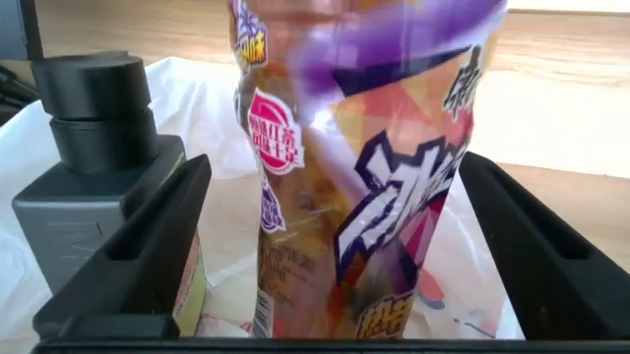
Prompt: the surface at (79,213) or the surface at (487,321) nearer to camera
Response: the surface at (79,213)

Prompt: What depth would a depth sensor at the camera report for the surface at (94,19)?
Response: 40.4 centimeters

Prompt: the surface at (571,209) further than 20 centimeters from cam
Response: yes

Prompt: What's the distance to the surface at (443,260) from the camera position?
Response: 16.8 centimeters

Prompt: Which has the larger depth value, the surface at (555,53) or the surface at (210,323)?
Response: the surface at (555,53)

